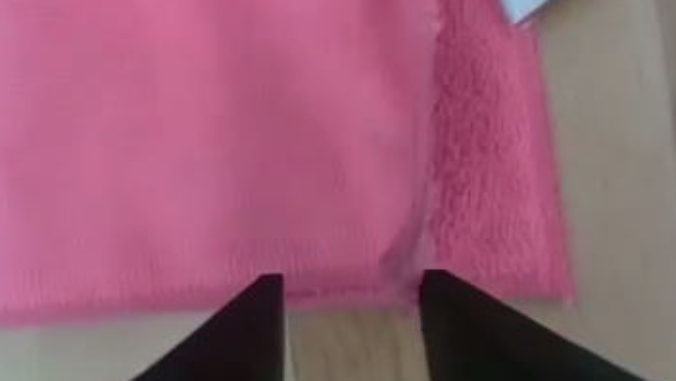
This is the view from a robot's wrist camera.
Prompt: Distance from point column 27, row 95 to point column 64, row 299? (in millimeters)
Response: Approximately 54 millimeters.

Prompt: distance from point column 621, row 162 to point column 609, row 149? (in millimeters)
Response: It's about 4 millimeters.

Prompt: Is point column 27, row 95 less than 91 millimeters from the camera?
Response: nope

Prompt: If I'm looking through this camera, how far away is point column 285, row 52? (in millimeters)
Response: 147 millimeters or so.

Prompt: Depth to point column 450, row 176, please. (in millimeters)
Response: Point column 450, row 176 sits about 142 millimeters away.

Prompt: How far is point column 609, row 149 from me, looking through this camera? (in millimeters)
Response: Its depth is about 140 millimeters.

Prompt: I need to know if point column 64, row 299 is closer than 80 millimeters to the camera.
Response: nope

